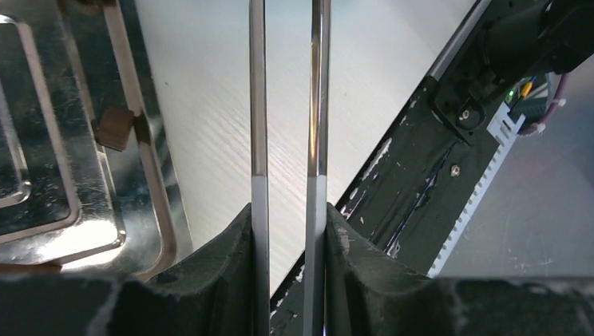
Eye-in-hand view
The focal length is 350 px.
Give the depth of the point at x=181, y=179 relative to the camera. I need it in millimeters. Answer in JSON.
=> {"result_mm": 244}
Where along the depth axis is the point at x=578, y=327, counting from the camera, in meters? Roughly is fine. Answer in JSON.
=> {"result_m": 0.03}
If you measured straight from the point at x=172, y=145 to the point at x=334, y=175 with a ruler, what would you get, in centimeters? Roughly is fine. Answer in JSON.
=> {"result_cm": 13}
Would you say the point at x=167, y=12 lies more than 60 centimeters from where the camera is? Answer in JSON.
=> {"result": false}
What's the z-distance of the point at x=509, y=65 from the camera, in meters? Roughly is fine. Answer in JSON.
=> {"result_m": 0.32}
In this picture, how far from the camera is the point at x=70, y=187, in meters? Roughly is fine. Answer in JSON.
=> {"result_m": 0.22}
